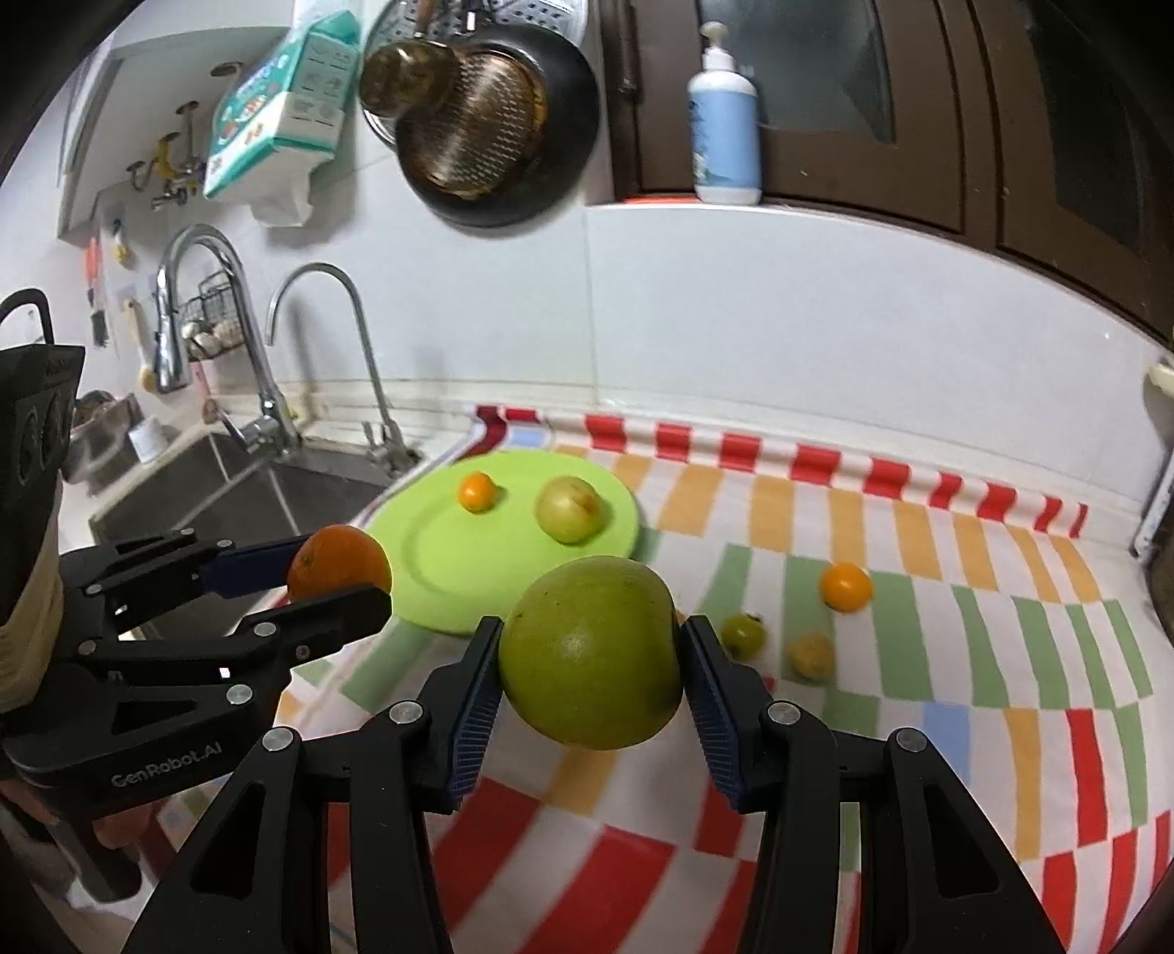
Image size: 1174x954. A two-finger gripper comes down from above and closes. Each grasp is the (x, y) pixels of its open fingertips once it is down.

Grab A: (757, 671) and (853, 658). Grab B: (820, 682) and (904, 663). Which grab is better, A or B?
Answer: A

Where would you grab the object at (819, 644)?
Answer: [[773, 648], [843, 680]]

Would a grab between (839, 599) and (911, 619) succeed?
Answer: No

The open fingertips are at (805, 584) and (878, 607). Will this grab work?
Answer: Yes

